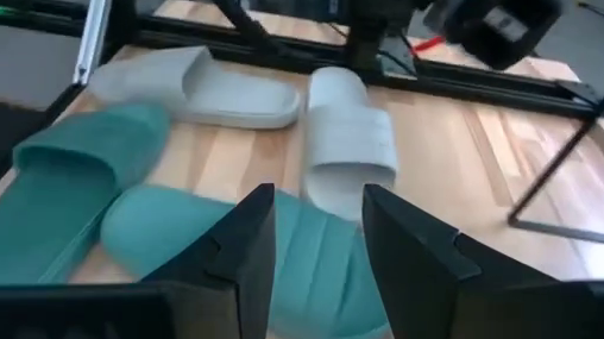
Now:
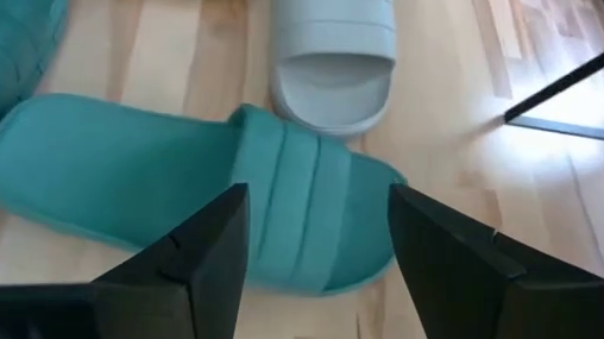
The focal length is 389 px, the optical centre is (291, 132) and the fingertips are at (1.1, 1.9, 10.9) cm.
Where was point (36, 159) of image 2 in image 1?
[135, 223]
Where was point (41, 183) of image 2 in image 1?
[135, 238]
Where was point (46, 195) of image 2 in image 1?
[138, 246]
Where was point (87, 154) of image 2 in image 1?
[167, 221]
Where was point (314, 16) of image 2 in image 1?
[330, 137]
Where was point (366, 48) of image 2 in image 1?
[370, 159]
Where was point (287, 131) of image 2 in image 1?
[304, 206]
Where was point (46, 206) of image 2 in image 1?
[138, 252]
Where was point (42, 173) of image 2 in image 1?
[137, 231]
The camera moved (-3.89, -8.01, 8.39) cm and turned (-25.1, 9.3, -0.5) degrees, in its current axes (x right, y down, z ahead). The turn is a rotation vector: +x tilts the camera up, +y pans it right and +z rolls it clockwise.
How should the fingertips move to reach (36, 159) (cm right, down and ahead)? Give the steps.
Same point in image 1: (135, 223)
Lens distortion: small
Corrected for the turn = (135, 223) rotated by (25.1, -9.3, 0.5) degrees = (56, 48)
Shift in y = 48 − 159 = -111 px
Pixels from centre = 48 − 132 = -84 px
Depth = (focal length × move down − pixels from centre × move ahead) / shift = (389 × (-8.01) − (-84) × 8.39) / (-111) = (-3115.89 − (-704.76)) / (-111) = -2411.13 / (-111) = 21.7 cm
Right of the camera ≈ -14.4 cm
Down from the camera ≈ 1.6 cm
From the fingertips = (right, down, depth) − fingertips = (-14.4, 1.6, 21.7) − (1.1, 1.9, 10.9) = (-15.5, -0.3, 10.8) cm
Between the fingers? no
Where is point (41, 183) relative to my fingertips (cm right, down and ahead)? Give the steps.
Same point in image 1: (135, 238)
Lens distortion: small
Corrected for the turn = (135, 238) rotated by (25.1, -9.3, 0.5) degrees = (59, 64)
Shift in y = 64 − 183 = -119 px
Pixels from centre = 64 − 132 = -68 px
Depth = (focal length × move down − pixels from centre × move ahead) / shift = (389 × (-8.01) − (-68) × 8.39) / (-119) = (-3115.89 − (-570.52)) / (-119) = -2545.37 / (-119) = 21.4 cm
Right of the camera ≈ -13.9 cm
Down from the camera ≈ 2.9 cm
From the fingertips = (right, down, depth) − fingertips = (-13.9, 2.9, 21.4) − (1.1, 1.9, 10.9) = (-15.0, 1.0, 10.5) cm
Between the fingers? no
